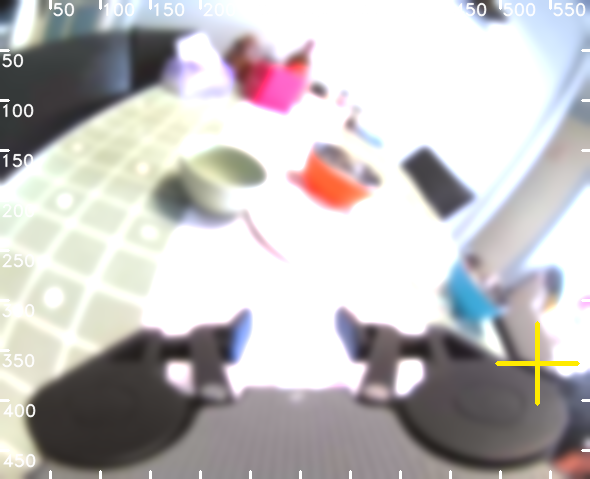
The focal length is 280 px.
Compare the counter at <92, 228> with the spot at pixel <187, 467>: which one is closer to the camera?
The spot at pixel <187, 467>.
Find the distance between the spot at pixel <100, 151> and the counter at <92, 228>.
About 13.8 cm.
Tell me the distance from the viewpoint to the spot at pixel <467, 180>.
About 126.4 cm.
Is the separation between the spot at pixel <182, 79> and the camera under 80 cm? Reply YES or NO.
YES.
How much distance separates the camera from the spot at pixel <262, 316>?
About 22.5 cm.
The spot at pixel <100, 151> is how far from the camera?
About 26.3 cm.
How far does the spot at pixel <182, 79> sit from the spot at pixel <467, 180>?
About 142.1 cm.
